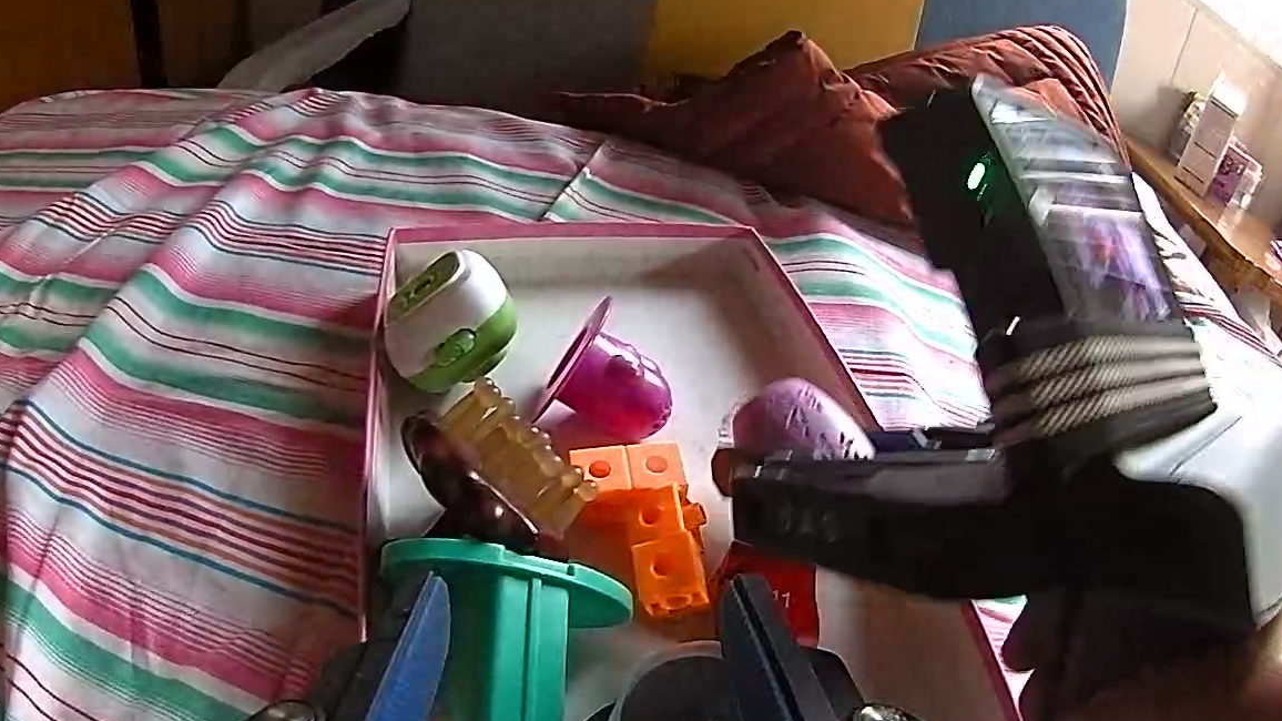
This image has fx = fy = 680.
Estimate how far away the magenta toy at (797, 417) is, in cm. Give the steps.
Real span ≈ 4.1 cm
Endpoints: (733, 416), (853, 419)
Apparent span = √((853 − 733)² + (419 − 416)²) = 120 px
Depth = focal length × real span / apparent span = 680 × 4.1 / 120 = 23.2 cm
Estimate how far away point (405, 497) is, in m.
0.236
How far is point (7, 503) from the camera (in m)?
0.199
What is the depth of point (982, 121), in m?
0.103
